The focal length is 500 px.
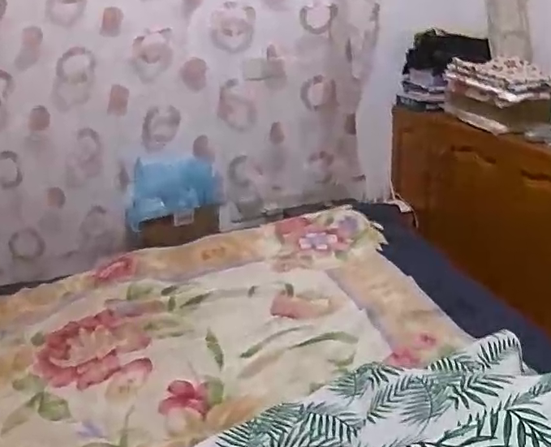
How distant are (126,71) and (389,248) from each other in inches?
48.38

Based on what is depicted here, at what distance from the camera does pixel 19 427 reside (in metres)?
0.76

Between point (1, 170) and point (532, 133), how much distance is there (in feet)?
6.29

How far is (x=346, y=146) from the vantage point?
2.14 m

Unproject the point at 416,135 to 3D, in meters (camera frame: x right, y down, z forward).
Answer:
(0.575, -0.393, 2.051)

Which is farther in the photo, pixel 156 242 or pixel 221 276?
pixel 156 242

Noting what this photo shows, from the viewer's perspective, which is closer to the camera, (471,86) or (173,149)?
(471,86)

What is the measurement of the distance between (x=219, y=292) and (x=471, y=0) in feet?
5.91

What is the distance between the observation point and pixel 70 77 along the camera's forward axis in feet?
5.74

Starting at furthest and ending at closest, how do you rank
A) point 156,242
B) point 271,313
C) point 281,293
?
point 156,242, point 281,293, point 271,313

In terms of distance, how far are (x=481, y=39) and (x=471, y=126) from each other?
51.5 centimetres

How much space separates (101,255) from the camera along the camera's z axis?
1985 mm

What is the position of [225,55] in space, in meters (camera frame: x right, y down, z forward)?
(-0.214, -0.677, 1.919)

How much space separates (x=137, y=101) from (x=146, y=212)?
440 millimetres

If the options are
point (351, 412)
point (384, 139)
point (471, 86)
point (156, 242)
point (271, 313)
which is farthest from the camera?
point (384, 139)

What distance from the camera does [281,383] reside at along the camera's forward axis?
81.8 cm

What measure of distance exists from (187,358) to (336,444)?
389 millimetres

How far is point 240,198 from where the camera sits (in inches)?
82.40

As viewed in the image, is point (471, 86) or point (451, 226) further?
point (451, 226)

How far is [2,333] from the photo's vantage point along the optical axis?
108.0 centimetres

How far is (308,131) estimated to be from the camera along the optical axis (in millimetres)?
2079

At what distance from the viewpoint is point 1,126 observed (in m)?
1.70

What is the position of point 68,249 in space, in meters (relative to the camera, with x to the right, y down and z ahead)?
(-0.846, 0.059, 1.930)
